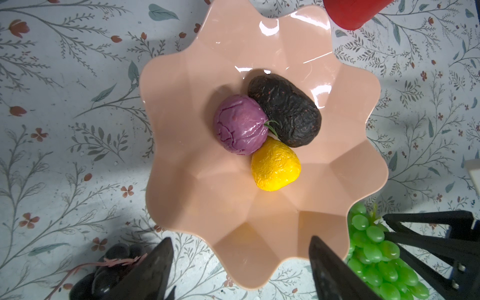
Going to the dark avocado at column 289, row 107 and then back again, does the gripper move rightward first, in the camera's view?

Yes.

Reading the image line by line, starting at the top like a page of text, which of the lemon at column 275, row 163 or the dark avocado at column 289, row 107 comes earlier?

The dark avocado.

